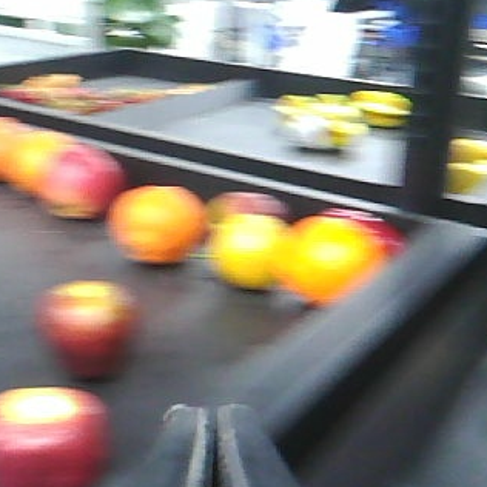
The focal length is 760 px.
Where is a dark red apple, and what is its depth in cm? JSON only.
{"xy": [85, 319], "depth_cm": 61.9}
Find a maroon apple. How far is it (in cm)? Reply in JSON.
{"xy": [82, 182], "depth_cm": 99.3}
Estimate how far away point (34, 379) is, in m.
0.65
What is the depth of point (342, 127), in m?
1.42
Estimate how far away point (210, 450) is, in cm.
10.2
